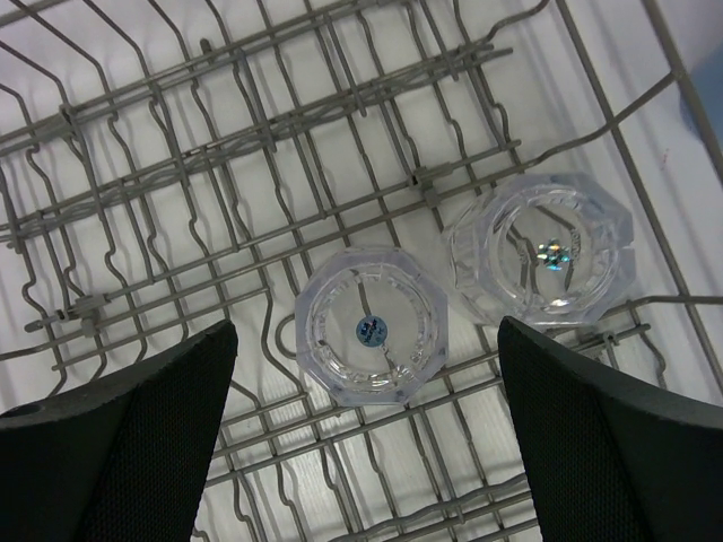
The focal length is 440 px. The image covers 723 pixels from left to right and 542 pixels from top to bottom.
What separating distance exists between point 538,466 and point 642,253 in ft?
0.677

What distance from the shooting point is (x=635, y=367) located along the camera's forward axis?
0.261 metres

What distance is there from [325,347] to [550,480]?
10.2 centimetres

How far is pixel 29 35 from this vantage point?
0.298 metres

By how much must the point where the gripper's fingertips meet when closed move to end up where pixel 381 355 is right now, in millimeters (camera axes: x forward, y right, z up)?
(34, 7, -16)

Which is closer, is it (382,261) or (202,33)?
(382,261)

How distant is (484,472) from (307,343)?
0.154 meters

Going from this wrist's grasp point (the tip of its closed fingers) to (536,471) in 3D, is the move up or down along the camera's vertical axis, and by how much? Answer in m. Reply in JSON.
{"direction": "down", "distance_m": 0.033}

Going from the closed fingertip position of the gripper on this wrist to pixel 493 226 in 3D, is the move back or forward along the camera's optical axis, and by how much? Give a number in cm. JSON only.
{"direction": "forward", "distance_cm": 3.1}

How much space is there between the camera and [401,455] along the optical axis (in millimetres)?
268

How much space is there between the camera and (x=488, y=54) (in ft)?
0.897

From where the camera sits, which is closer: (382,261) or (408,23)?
(382,261)

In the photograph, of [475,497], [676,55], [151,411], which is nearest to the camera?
[151,411]

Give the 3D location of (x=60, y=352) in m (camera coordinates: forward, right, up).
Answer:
(0.287, -0.202, -0.053)

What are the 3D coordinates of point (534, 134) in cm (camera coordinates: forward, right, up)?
(27.3, 10.3, 8.5)

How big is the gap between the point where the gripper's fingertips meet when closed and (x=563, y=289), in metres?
0.088

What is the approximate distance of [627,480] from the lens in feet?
0.236

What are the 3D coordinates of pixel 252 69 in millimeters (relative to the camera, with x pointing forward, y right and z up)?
(287, -75, 133)

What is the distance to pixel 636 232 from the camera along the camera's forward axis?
0.874 feet

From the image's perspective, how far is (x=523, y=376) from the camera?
0.398 feet

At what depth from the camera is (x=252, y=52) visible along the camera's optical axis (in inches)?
11.25

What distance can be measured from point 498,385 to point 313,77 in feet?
0.741

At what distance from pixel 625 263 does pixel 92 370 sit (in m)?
0.311

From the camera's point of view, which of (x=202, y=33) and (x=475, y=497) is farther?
(x=202, y=33)

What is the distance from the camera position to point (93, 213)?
289 mm

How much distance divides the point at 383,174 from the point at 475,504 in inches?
8.19

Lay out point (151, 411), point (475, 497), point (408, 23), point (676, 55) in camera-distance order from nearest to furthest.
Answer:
point (151, 411) < point (676, 55) < point (475, 497) < point (408, 23)
